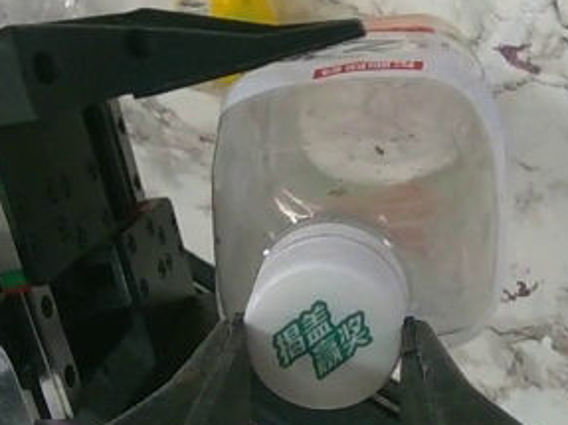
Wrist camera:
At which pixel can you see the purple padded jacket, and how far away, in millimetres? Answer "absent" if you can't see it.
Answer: absent
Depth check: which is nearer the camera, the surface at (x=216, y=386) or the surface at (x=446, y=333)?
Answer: The surface at (x=216, y=386)
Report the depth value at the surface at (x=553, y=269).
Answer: Roughly 434 mm
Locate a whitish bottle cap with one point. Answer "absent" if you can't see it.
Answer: (x=325, y=329)
